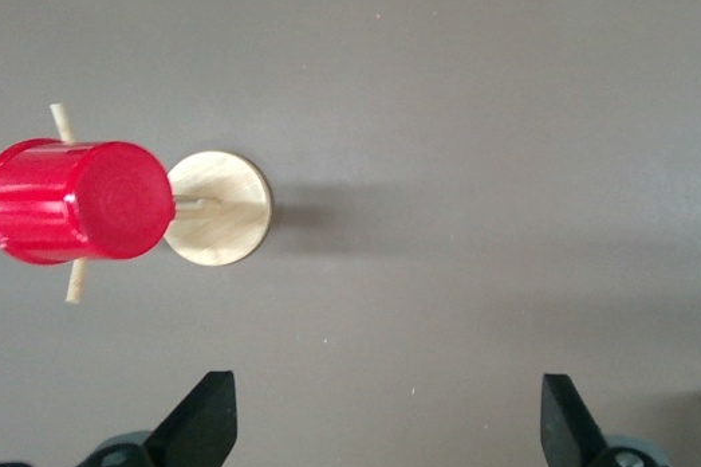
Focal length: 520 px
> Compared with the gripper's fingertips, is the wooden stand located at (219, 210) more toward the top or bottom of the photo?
top
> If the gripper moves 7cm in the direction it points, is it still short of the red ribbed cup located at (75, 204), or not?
yep
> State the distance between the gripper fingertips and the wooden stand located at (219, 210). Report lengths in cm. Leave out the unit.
45.0
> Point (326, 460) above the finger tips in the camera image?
nope
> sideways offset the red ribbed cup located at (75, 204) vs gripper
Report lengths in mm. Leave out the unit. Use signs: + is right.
-165
